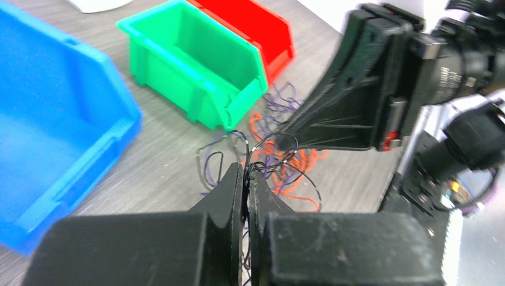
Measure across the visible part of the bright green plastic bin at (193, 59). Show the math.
Real size ≈ 18.9 cm
Opposite edges: (129, 17), (252, 105)
Apparent size = sqrt((252 - 129)^2 + (105 - 17)^2) = 151 px
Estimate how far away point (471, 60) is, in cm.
18.0
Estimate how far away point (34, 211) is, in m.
0.193
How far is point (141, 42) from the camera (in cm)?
29.9
